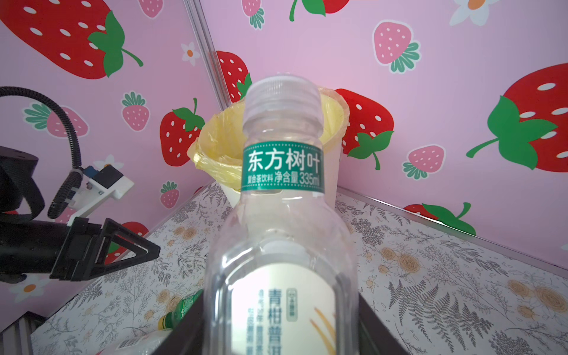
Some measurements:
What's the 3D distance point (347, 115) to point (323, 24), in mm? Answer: They're about 235 millimeters apart.
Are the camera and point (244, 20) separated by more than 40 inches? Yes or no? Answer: No
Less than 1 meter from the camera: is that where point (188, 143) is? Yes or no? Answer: Yes
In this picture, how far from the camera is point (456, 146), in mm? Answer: I'd say 398 millimeters.
